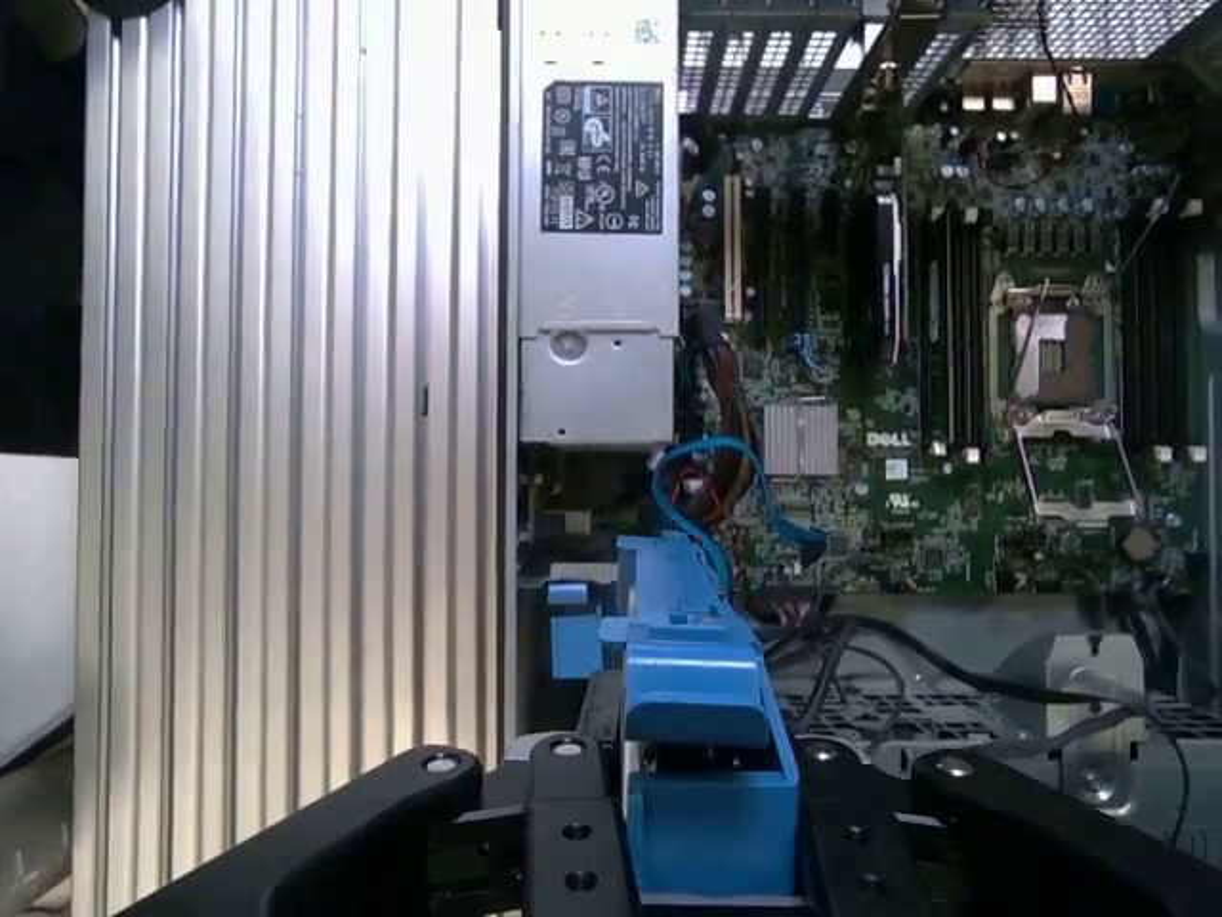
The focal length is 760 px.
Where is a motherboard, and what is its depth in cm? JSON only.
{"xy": [974, 411], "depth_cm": 44.8}
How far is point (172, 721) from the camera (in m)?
0.462
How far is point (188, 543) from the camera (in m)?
0.464
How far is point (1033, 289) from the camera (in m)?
0.456
